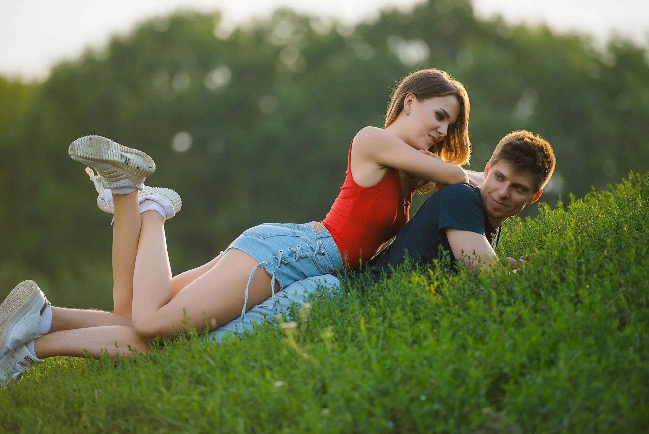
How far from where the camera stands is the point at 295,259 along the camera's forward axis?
30.3ft

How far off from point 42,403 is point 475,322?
8.92 feet

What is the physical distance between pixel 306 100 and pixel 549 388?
54.9 m

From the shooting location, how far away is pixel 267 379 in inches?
240

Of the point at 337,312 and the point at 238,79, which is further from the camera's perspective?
the point at 238,79

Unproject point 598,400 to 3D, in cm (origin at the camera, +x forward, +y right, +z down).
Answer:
(521, 120, 81)

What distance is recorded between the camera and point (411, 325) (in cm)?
726

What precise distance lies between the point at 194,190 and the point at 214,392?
177ft

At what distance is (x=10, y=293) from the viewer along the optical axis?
29.3 feet

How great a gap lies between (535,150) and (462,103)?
122cm

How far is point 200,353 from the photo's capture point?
277 inches

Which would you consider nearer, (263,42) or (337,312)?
(337,312)

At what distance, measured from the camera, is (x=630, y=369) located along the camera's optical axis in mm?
5555

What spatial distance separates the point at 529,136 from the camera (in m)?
9.52

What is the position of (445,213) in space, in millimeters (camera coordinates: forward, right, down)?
(8344, 853, -22)

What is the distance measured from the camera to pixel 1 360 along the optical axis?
28.6 feet

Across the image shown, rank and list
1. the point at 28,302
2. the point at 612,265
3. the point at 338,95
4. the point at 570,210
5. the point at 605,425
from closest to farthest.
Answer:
1. the point at 605,425
2. the point at 612,265
3. the point at 28,302
4. the point at 570,210
5. the point at 338,95

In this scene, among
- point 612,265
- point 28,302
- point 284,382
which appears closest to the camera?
point 284,382

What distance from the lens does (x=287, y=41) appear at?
67625 mm

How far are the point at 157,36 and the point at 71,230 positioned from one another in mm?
11999

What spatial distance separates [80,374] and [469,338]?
3341 mm

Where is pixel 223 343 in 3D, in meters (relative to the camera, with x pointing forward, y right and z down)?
(7.54, -0.64, 0.80)

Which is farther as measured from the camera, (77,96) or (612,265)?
(77,96)
